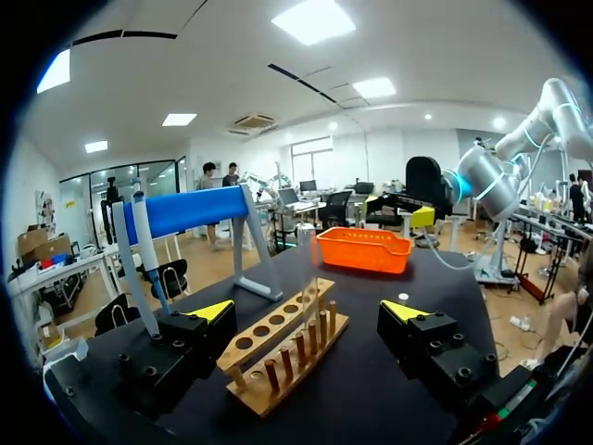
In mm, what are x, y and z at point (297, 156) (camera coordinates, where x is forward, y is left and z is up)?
(6185, 274, 2512)

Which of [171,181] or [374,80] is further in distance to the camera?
[171,181]

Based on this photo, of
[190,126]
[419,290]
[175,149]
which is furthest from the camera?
[175,149]

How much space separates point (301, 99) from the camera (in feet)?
9.878

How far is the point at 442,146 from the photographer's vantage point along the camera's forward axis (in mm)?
3827

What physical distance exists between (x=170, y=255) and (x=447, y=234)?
5.529 meters

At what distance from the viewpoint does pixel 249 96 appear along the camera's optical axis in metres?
2.619

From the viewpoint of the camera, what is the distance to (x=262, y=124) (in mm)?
4056

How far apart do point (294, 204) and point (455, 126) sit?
4.618m

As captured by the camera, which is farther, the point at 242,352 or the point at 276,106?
the point at 276,106

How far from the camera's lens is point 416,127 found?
4047 mm

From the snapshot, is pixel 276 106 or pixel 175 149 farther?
pixel 175 149

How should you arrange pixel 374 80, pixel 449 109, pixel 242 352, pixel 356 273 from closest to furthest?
pixel 242 352
pixel 356 273
pixel 374 80
pixel 449 109

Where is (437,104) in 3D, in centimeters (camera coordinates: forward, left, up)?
(245.5, -244.1, 237.4)

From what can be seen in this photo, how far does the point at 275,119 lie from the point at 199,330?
4709mm

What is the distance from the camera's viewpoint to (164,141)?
3611mm

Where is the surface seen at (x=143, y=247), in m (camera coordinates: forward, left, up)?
(0.211, 0.235, -0.021)

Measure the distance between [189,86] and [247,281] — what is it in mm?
2916

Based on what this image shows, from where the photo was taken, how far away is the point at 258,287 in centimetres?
47.2

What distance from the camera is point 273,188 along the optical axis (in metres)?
3.169

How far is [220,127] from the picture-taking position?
150.45 inches

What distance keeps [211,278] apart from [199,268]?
19.83 inches

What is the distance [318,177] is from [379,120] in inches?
107.02
